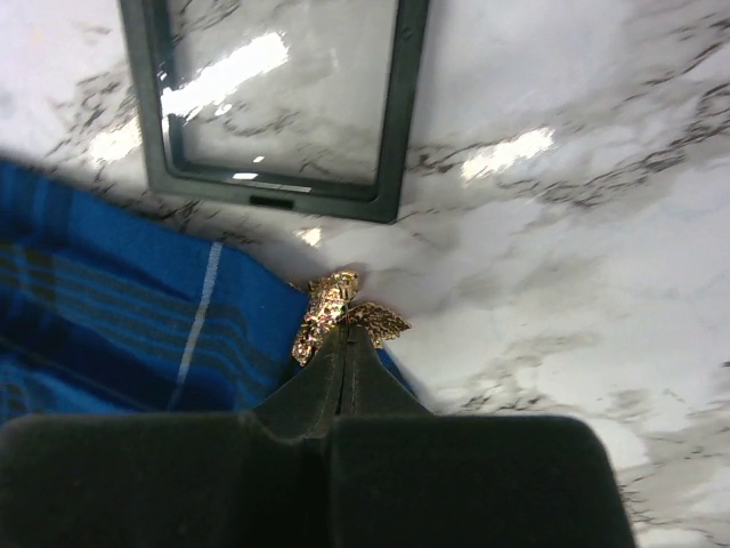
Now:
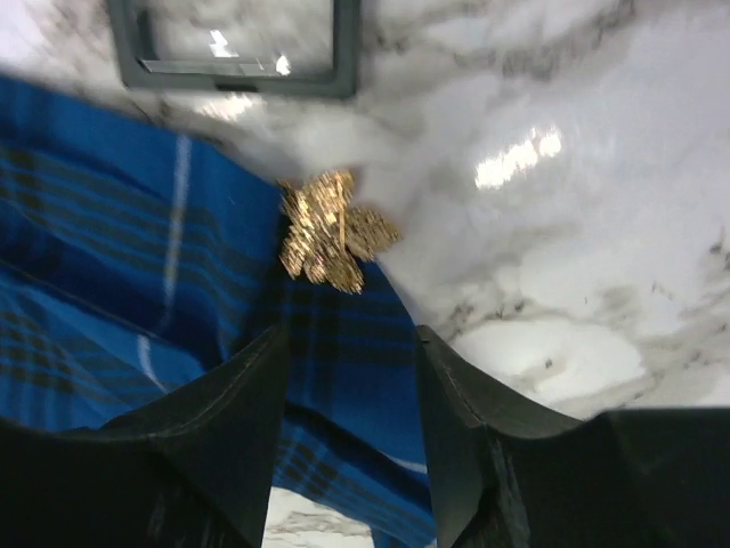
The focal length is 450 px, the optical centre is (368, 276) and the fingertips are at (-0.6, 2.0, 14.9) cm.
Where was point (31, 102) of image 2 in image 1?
[50, 199]
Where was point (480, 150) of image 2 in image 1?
[513, 264]
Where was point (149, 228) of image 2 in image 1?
[171, 323]
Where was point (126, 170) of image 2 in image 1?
[147, 272]
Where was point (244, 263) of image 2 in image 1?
[267, 365]
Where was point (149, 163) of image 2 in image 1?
[177, 268]
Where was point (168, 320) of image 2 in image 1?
[177, 395]
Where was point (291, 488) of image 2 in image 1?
out of view
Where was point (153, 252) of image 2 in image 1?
[171, 343]
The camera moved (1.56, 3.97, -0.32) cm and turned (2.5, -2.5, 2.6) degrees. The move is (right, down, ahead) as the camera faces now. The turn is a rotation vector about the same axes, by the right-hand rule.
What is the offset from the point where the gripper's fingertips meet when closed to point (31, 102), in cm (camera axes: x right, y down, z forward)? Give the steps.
Match in image 1: (50, 199)
Lens distortion: small
Corrected for the turn = (50, 199) rotated by (-2.5, 2.5, -2.6) degrees = (78, 235)
Shift in y = 235 - 102 = 133 px
Pixels from centre = 235 - 276 = -41 px
Depth = (focal length * move down - pixels from centre * move ahead) / shift = (450 * 3.97 - (-41) * (-0.32)) / 133 = (1786.5 - 13.12) / 133 = 1773.38 / 133 = 13.3 cm
Right of the camera ~ -10.1 cm
Down from the camera ~ -5.3 cm
From the fingertips = (right, down, depth) - fingertips = (-10.1, -5.3, 13.3) - (-0.6, 2.0, 14.9) = (-9.5, -7.3, -1.6) cm
Between the fingers? no
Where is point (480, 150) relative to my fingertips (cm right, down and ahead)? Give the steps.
Match in image 1: (513, 264)
Lens distortion: small
Corrected for the turn = (513, 264) rotated by (-2.5, 2.5, -2.6) degrees = (535, 276)
Shift in y = 276 - 150 = 126 px
Pixels from centre = 276 - 276 = 0 px
Depth = (focal length * move down - pixels from centre * move ahead) / shift = (450 * 3.97 - 0 * (-0.32)) / 126 = (1786.5 - 0) / 126 = 1786.5 / 126 = 14.2 cm
Right of the camera = (x - centre x) * depth / focal length = (480 - 368) * 14.2 / 450 = 3.5 cm
Down from the camera = (y - centre y) * depth / focal length = (150 - 276) * 14.2 / 450 = -4.0 cm
From the fingertips = (right, down, depth) - fingertips = (3.5, -4.0, 14.2) - (-0.6, 2.0, 14.9) = (4.1, -6.0, -0.7) cm
Between the fingers? no
